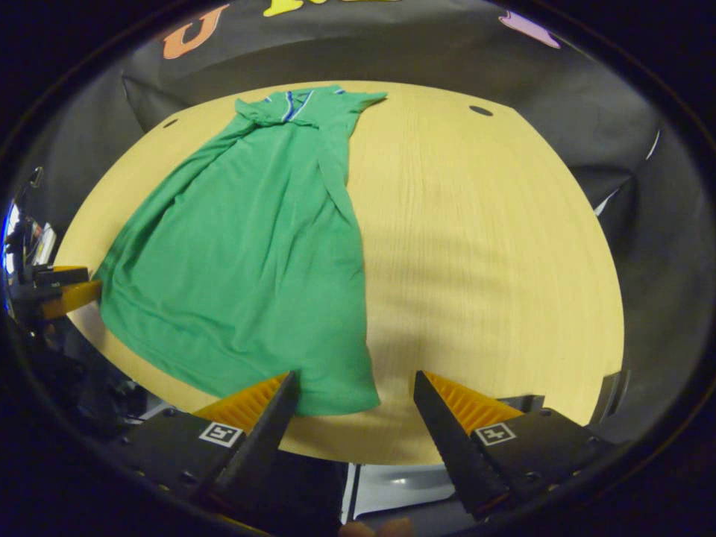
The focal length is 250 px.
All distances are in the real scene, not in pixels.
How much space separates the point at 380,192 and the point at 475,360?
0.586 feet

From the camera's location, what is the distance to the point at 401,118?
12.11 inches

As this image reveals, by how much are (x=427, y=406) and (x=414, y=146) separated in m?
0.30

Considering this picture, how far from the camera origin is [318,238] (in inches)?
7.54

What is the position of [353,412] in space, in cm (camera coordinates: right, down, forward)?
(-0.2, 10.3, 13.1)

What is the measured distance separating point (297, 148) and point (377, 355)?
0.875 feet

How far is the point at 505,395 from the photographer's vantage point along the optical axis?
130 millimetres

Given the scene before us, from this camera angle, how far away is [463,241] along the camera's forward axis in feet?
0.62

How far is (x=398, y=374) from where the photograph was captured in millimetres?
143

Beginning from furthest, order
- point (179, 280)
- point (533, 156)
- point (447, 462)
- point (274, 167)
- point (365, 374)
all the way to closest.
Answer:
1. point (533, 156)
2. point (274, 167)
3. point (179, 280)
4. point (365, 374)
5. point (447, 462)

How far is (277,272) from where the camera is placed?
0.18m

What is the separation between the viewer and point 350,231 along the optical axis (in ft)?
0.64

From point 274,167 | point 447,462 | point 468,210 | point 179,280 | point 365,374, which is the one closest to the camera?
point 447,462

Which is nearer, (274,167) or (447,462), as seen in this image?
(447,462)

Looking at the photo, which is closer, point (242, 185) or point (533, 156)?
point (242, 185)

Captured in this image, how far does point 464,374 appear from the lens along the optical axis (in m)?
0.14

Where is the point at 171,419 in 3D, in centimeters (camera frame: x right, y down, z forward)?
(-7.6, 6.6, 5.6)

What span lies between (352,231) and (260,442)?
0.17m

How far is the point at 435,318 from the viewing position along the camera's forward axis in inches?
6.29

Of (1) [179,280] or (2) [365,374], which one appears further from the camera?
(1) [179,280]

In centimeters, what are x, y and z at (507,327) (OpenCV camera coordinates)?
(11.2, 4.7, 15.3)

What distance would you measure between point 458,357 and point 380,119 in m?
0.36

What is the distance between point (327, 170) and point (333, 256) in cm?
11.4
